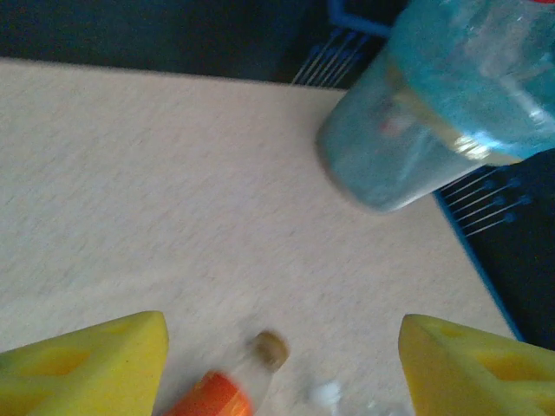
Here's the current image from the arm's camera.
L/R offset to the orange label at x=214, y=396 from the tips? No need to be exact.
Maybe 6 cm left.
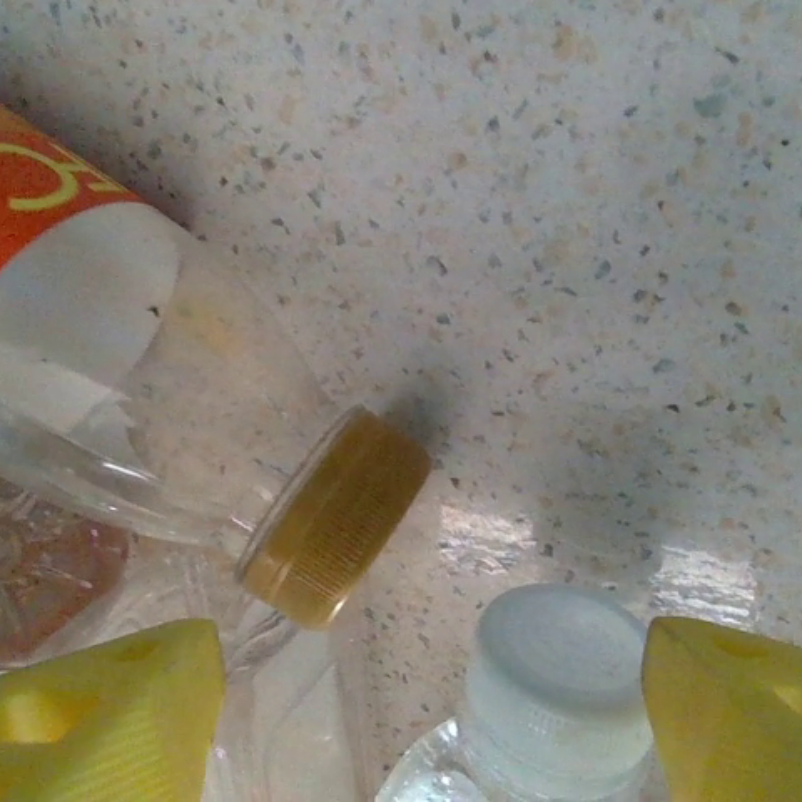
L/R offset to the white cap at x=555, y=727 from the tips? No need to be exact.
Maybe 2 cm right.
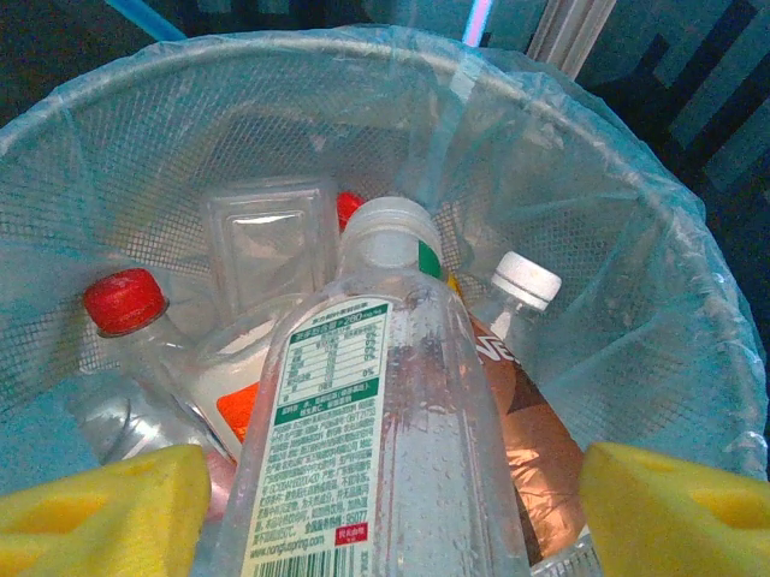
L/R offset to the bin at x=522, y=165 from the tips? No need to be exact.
Maybe 7 cm right.
